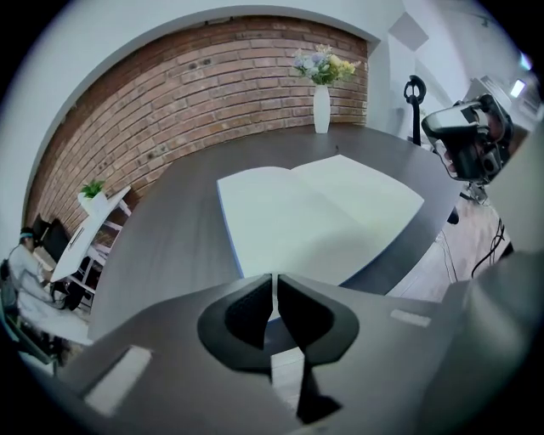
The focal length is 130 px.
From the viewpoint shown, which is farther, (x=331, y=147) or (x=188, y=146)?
(x=188, y=146)

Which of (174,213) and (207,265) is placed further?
(174,213)

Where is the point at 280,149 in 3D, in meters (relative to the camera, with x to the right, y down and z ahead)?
(0.018, -0.209, 0.380)

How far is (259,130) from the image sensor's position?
634 millimetres

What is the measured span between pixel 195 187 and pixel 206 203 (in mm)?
97

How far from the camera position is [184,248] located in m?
0.160

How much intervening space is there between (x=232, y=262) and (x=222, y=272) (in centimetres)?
1.6

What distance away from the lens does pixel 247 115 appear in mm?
568

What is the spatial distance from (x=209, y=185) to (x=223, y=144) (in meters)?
0.418

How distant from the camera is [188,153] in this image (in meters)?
0.583

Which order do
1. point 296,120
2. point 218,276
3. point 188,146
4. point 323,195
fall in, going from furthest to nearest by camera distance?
point 296,120 → point 188,146 → point 323,195 → point 218,276

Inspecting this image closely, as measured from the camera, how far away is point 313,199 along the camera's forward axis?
7.26 inches

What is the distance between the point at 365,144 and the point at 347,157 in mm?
176

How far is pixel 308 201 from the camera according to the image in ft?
0.593

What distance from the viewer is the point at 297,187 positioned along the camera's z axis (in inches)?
8.09

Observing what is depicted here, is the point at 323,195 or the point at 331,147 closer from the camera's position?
the point at 323,195

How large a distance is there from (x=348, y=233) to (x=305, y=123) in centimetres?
80.1

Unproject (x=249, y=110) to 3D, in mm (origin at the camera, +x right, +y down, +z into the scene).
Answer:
(-130, -548, 553)

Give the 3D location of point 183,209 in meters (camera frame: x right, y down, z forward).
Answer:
(-0.184, -0.013, 0.227)

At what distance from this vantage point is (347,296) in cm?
6.4

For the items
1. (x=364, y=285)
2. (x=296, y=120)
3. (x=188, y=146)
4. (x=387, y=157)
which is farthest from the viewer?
(x=296, y=120)

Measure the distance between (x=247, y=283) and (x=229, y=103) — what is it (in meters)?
0.766

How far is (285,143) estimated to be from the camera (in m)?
0.428
